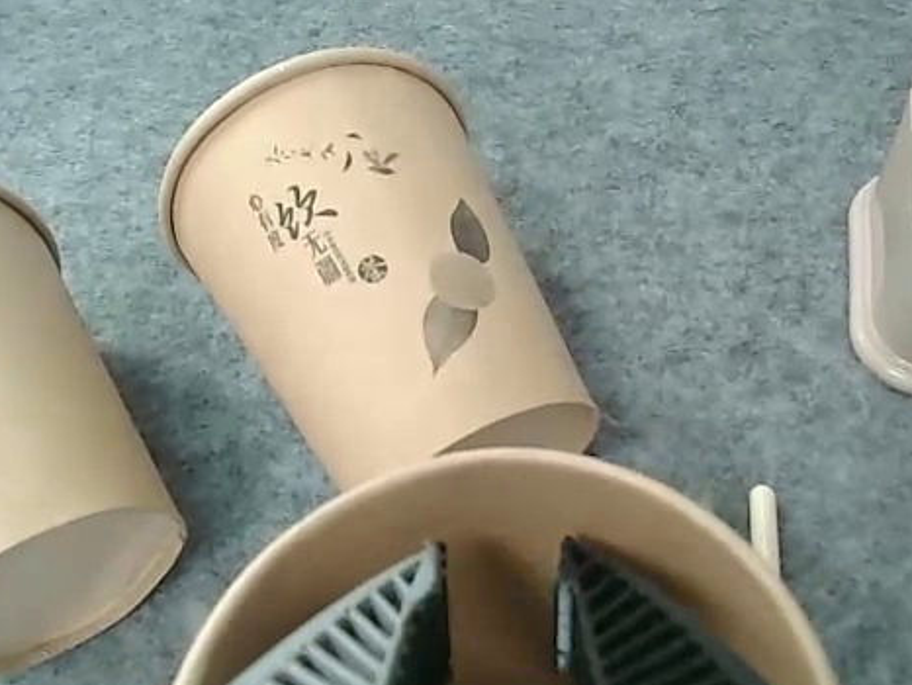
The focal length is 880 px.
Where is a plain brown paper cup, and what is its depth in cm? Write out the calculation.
Position in the image: (327, 200)
Opposite edges: (244, 341), (508, 221)
Span in the image = √((508 - 244)² + (341 - 221)²) = 290 px
Actual span ≈ 6.0 cm
Depth = focal length × actual span / span in the image = 880 × 6.0 / 290 = 18.2 cm
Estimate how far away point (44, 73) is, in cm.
29.2
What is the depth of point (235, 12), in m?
0.303
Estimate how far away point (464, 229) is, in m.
0.173
